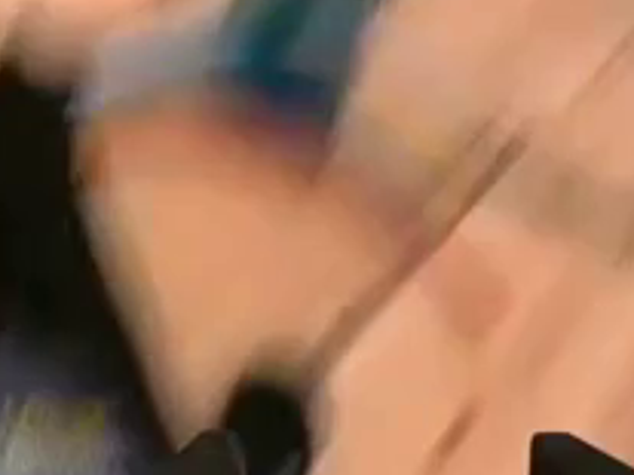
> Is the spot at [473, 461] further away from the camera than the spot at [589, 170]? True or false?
false
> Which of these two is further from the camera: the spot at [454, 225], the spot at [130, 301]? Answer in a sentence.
The more distant is the spot at [454, 225].
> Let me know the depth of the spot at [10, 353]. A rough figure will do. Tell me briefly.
About 249 millimeters from the camera.
